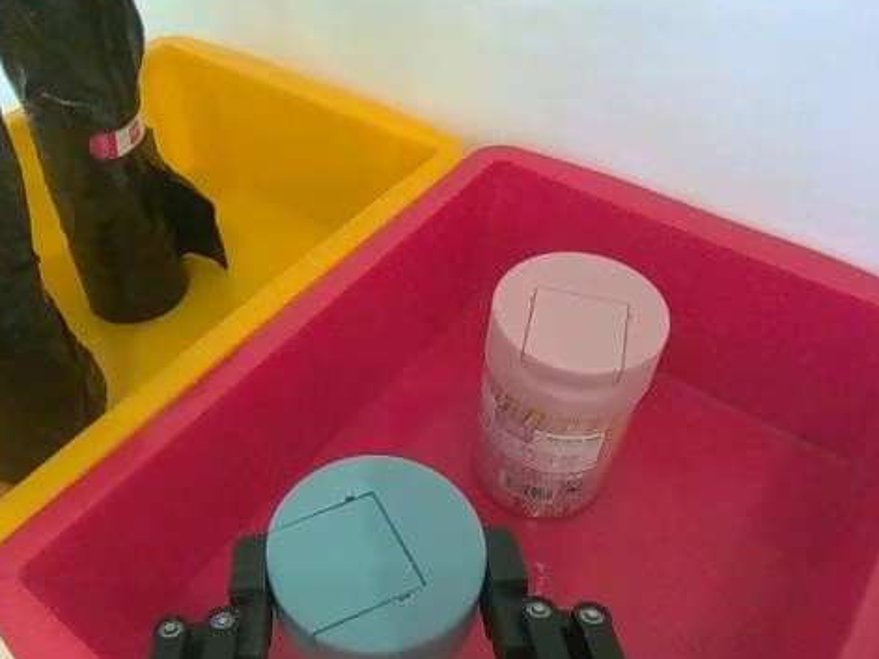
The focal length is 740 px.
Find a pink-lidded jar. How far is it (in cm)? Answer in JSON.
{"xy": [572, 379], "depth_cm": 19.7}
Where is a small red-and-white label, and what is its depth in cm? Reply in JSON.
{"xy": [116, 137], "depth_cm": 25.7}
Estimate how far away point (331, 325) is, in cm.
23.7
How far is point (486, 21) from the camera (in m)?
0.27
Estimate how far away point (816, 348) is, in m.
0.24
